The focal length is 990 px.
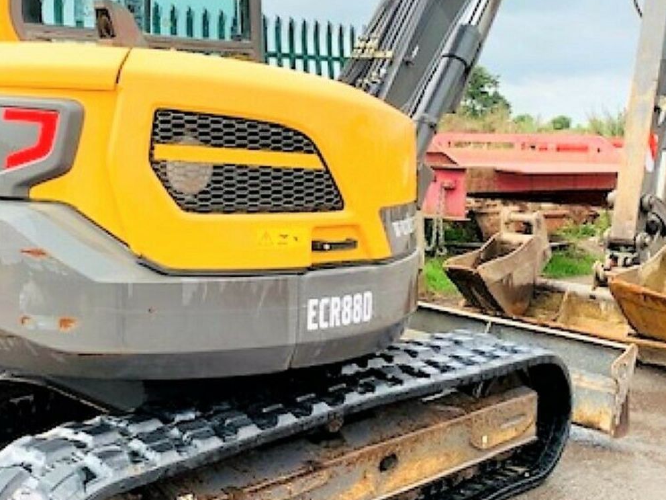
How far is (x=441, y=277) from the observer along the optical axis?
9089mm

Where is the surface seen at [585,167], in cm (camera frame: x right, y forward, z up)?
(256, 1053, 85)

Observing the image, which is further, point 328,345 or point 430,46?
point 430,46

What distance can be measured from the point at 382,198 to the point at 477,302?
10.4 feet

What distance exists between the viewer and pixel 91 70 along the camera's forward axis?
292 cm

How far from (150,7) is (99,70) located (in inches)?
36.5

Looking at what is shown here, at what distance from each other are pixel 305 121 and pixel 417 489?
5.76ft

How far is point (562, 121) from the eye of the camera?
2262 cm

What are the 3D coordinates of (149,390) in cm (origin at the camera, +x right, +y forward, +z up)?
(-64, 345, -49)

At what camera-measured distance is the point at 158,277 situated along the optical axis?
3043 millimetres

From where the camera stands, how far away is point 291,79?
3404 mm

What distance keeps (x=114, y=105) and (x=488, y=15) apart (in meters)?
3.11

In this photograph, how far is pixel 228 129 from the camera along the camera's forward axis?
3207mm

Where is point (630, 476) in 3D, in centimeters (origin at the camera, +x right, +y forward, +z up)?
(137, 486, -104)

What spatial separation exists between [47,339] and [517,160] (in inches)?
338

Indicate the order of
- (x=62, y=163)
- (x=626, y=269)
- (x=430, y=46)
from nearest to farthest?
(x=62, y=163)
(x=430, y=46)
(x=626, y=269)

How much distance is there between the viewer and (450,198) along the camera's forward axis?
9.20 m

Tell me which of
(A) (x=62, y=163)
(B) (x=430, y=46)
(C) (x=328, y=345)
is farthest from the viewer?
(B) (x=430, y=46)

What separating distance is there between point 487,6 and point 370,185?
2.27 meters

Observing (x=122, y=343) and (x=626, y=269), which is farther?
(x=626, y=269)

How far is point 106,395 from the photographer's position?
3.45 metres

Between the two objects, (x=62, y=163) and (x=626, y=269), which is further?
(x=626, y=269)

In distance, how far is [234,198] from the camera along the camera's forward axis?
3233 mm
